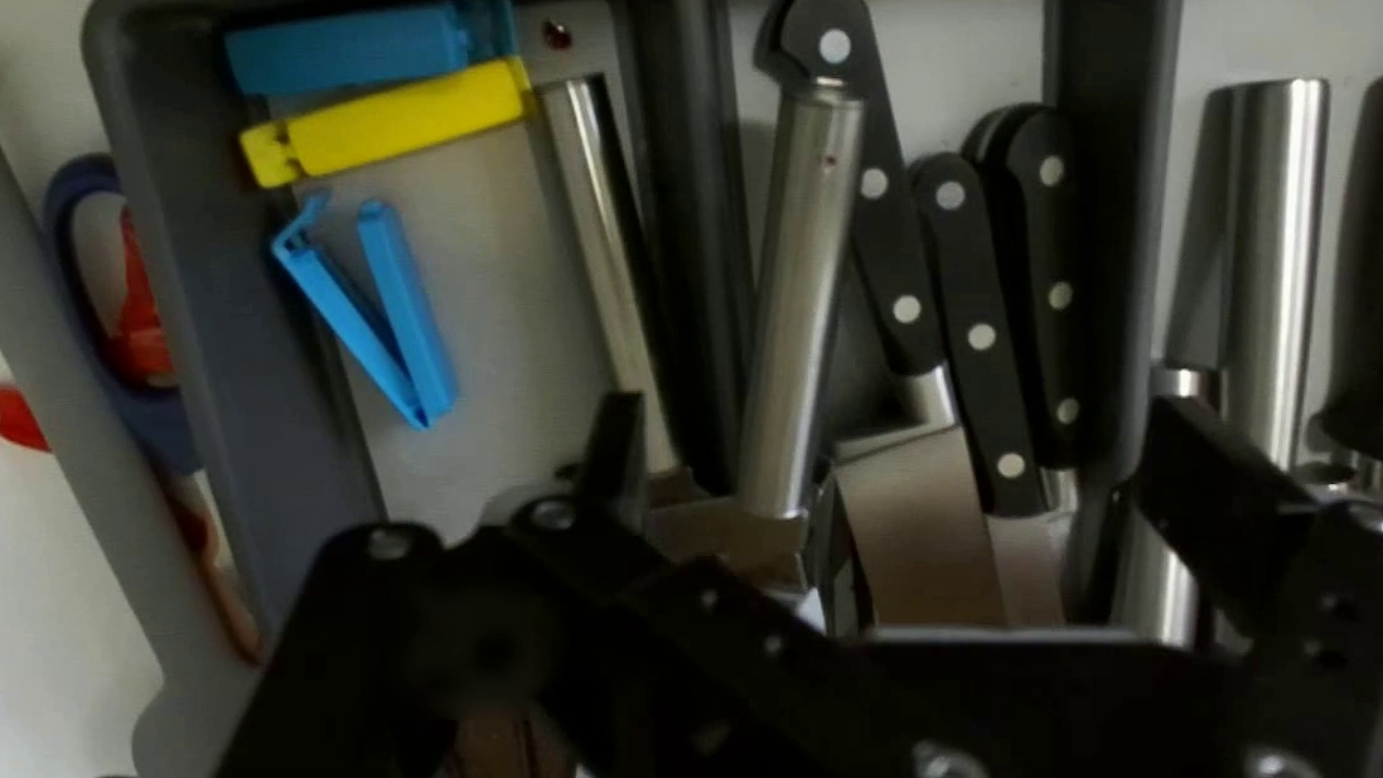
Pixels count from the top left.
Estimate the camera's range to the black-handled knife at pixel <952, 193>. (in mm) 232
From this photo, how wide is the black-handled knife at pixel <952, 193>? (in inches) 0.7
